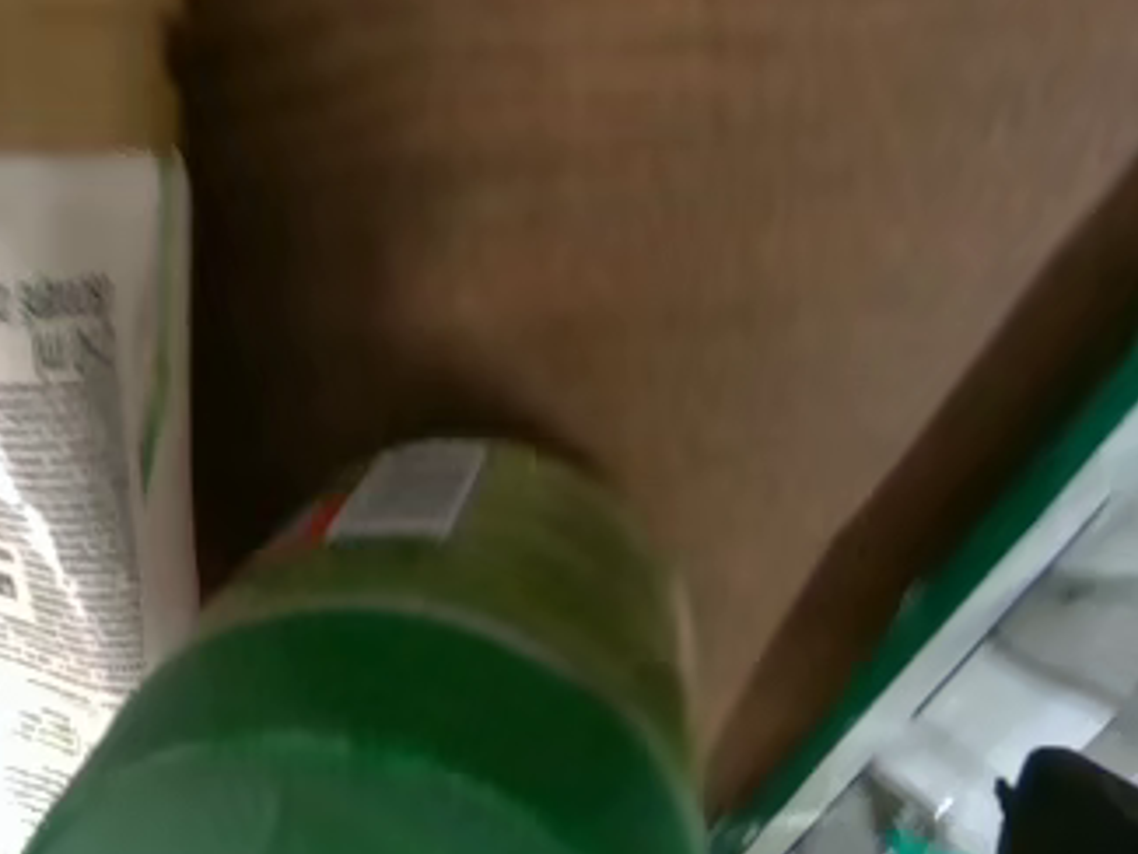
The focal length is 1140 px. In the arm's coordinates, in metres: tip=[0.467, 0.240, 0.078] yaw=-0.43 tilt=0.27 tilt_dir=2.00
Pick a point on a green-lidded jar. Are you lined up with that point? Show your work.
Green-lidded jar: at (372, 831)
Going straight down, the gripper lands at: (411, 808)
Gap right in the image ≈ -0.003 m
Gap up in the image ≈ 0.001 m
Image right, in the arm's axes = (cos(yaw), sin(yaw)) = (cos(-0.43), sin(-0.43)) = (0.909, -0.417)
Image up, in the arm's axes = (-sin(yaw), cos(yaw)) = (0.417, 0.909)
Move = gap right × image right + gap up × image up = -0.003 × (0.909, -0.417) + 0.001 × (0.417, 0.909) = (-0.002, 0.002) m
Target = tip + move = (0.467, 0.240) + (-0.002, 0.002) = (0.465, 0.242) m
Distance to move = √((-0.002)² + 0.002²) = 0.003 m
Lined up (within 0.02 m)? 0.003 < 0.02, so yes
